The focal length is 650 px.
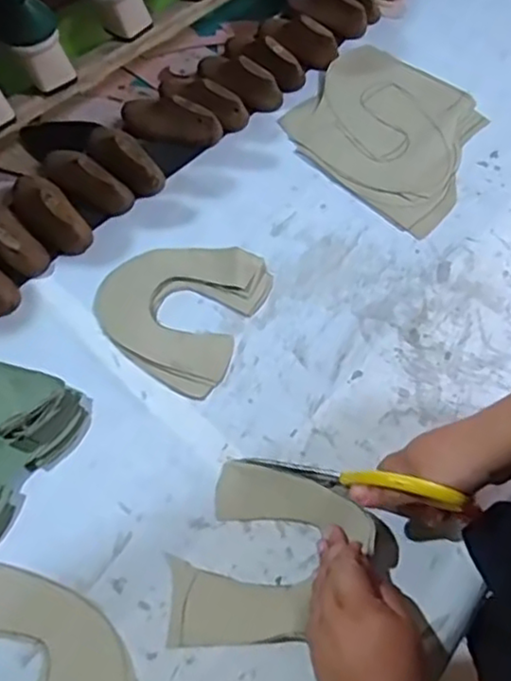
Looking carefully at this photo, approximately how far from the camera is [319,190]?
780mm

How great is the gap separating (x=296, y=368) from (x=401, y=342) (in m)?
0.112

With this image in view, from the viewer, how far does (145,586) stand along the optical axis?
0.617 m

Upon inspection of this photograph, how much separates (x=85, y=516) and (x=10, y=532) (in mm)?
65

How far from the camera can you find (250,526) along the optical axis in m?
0.623

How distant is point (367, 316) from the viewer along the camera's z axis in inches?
27.29

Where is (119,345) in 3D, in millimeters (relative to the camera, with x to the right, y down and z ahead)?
(-138, 0, 724)

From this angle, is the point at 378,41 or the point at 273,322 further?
the point at 378,41

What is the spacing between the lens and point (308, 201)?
0.774m

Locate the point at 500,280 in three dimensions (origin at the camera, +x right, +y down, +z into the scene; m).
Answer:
(0.269, -0.066, 0.685)

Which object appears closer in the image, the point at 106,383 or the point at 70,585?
the point at 70,585

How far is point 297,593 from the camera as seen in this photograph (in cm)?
58.3

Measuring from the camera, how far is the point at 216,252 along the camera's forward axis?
0.757m

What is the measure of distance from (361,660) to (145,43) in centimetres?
72.4

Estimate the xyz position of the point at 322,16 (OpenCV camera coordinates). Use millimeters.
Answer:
(94, -463, 877)

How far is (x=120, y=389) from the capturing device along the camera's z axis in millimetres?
704

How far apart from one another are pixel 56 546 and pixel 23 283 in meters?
0.296

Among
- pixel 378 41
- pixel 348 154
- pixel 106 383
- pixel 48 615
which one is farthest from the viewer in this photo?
pixel 378 41

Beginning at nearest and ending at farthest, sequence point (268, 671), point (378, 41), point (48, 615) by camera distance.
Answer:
point (268, 671) → point (48, 615) → point (378, 41)

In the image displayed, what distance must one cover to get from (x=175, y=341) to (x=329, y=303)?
168mm

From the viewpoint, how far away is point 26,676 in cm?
60.2

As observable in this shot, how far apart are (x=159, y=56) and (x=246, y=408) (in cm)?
76.6

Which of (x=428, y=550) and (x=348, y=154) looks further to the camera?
(x=348, y=154)
